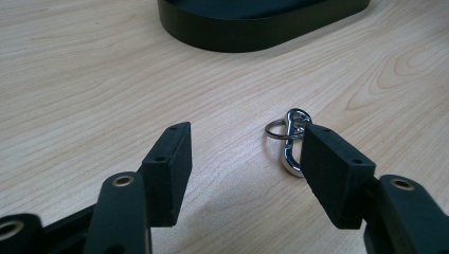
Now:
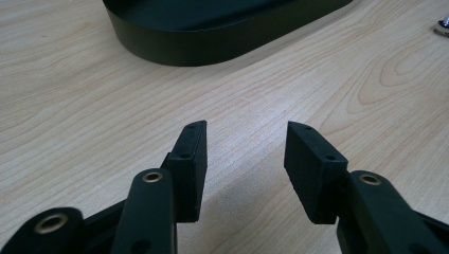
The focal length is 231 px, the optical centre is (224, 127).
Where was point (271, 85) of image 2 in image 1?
[302, 70]
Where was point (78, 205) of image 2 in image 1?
hidden
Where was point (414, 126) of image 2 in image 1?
[426, 106]
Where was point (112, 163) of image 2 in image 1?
[175, 123]
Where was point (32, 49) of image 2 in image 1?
[89, 33]
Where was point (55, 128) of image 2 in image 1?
[120, 94]
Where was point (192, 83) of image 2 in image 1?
[234, 65]
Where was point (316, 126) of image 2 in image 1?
[344, 103]
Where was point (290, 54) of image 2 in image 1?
[316, 47]
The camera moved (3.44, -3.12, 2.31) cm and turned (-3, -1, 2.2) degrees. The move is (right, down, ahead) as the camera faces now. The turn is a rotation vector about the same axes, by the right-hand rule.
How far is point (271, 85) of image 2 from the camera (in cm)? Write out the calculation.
Match in image 1: (302, 70)
Lens distortion: small
Without the rotation = (302, 70) rotated by (3, 1, -2.2) degrees = (305, 53)
Shift in x = 305 - 271 = 34 px
Pixels from centre = 305 - 224 = 81 px
Depth = (focal length * move right - pixels from centre * move ahead) / shift = (231 * 3.44 - 81 * 2.31) / 34 = (794.64 - 187.11) / 34 = 607.53 / 34 = 17.9 cm
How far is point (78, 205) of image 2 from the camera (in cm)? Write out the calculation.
Match in image 1: hidden, so can't triangulate
Depth by eye ~ 12.0 cm
